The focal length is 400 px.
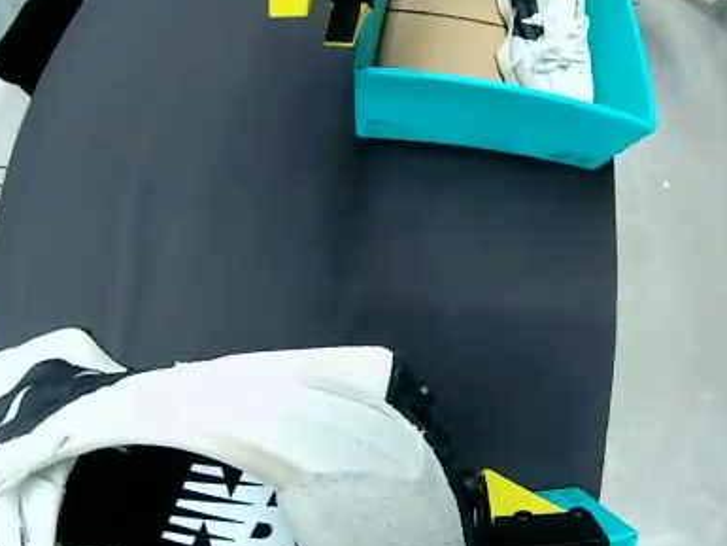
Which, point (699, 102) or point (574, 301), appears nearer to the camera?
point (574, 301)

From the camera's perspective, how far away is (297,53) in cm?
46.9

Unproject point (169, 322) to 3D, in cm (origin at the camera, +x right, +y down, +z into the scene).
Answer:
(-23.4, 4.9, 43.0)

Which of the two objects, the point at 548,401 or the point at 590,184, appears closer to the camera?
the point at 548,401

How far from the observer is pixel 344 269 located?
429 mm

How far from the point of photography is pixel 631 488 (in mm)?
1070

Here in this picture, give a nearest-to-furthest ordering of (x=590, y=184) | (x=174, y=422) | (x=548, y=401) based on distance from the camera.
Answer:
(x=174, y=422) < (x=548, y=401) < (x=590, y=184)

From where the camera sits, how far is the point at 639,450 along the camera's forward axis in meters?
1.090

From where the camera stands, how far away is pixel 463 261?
42.5cm

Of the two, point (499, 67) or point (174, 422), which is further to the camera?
point (499, 67)

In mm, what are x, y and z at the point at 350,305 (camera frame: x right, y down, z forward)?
(-14, 34, 423)

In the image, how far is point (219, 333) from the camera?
0.426 m

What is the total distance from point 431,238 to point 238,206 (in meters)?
0.224

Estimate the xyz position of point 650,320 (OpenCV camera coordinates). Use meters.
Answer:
(1.025, 0.146, 1.154)

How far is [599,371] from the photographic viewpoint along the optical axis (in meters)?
0.403

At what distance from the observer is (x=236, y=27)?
482 mm

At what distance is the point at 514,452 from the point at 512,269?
0.212m

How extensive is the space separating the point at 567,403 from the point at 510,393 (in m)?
0.075

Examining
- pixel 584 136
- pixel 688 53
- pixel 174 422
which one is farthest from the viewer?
pixel 688 53

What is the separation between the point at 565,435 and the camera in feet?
1.294

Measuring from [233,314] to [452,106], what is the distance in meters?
0.312

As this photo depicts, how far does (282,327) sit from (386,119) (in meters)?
0.244

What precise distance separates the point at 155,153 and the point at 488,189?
42.5 cm
